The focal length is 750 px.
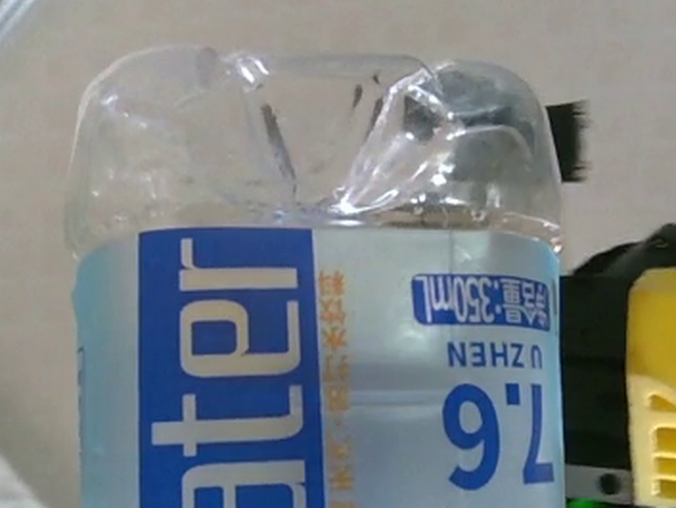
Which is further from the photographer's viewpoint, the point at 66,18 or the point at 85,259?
the point at 66,18

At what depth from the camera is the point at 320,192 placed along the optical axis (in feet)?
0.241

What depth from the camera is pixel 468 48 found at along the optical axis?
28.41 inches

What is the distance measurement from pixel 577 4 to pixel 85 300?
718 mm

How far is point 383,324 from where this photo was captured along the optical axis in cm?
6.9

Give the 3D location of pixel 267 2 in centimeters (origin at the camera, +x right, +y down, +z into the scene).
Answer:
(-6.9, -24.3, 75.5)

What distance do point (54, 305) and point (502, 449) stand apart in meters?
0.788

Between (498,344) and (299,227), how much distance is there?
2.2cm

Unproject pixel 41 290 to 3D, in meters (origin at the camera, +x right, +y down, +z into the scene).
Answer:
(-0.316, 0.039, 0.793)

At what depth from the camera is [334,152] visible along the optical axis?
7.6cm

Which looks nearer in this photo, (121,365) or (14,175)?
(121,365)

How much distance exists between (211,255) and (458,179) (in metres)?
0.026

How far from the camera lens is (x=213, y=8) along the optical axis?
2.508 feet

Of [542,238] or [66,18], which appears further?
[66,18]

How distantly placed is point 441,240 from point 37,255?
793 mm

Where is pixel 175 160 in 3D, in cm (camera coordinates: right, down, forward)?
(-1.6, -0.9, 7.5)

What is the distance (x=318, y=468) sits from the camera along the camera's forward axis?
64 millimetres

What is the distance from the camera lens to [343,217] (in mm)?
72

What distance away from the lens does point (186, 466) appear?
0.208 ft

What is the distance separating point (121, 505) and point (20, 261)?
0.802 m

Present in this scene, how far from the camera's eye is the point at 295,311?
68 millimetres
